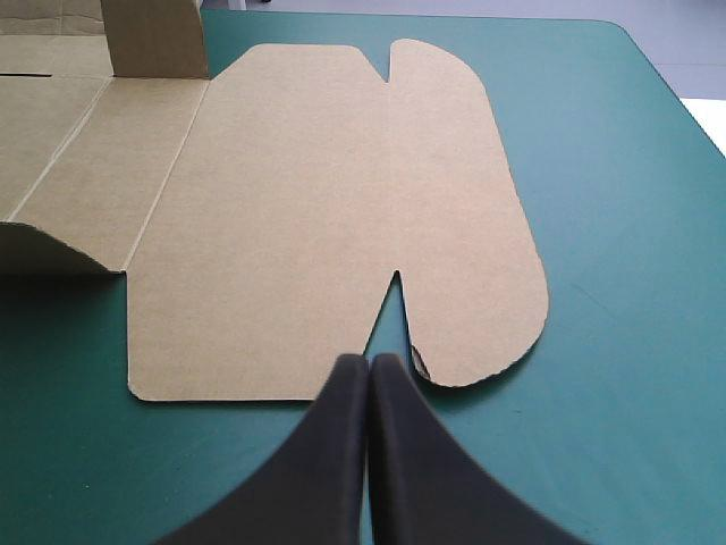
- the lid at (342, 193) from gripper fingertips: 12.8 inches.
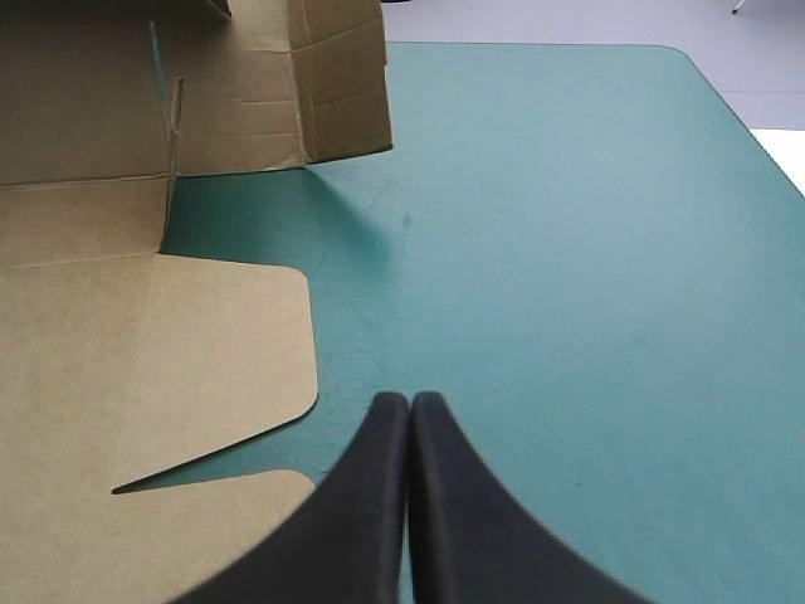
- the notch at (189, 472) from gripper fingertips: 8.3 inches.
